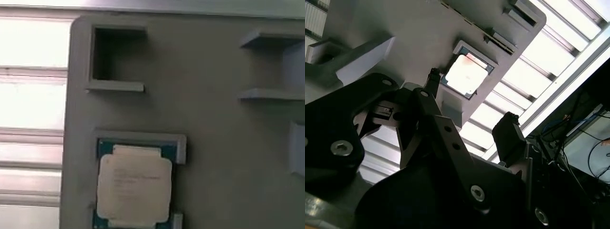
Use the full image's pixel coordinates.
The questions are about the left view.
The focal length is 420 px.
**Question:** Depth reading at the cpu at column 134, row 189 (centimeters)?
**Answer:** about 25.0 centimeters

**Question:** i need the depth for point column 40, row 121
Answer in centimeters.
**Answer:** about 26.8 centimeters

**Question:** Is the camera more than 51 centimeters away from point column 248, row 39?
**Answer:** no

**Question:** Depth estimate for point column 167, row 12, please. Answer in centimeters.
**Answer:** about 27.0 centimeters

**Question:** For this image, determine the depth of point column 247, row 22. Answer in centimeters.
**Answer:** about 27.4 centimeters

